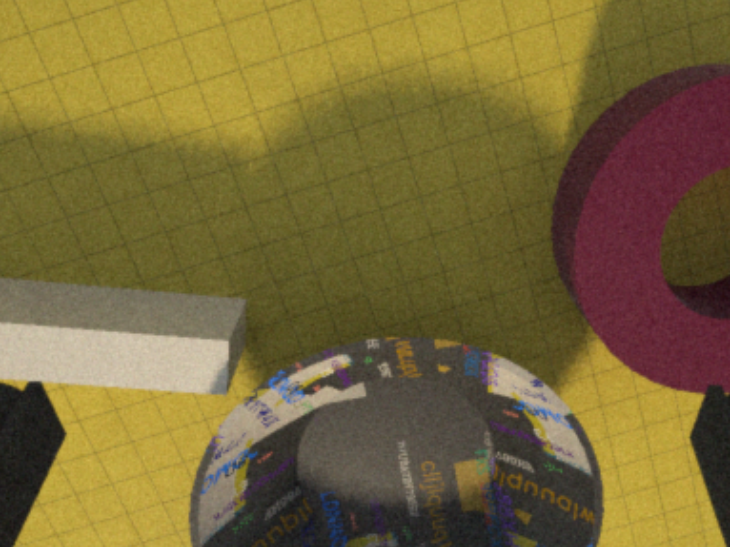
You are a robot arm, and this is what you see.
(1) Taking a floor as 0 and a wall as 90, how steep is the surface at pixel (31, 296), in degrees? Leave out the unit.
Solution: 90
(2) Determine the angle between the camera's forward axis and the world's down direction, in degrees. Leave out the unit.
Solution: 20
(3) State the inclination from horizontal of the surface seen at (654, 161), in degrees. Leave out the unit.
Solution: 0
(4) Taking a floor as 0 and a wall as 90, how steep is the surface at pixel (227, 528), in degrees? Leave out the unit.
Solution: 52
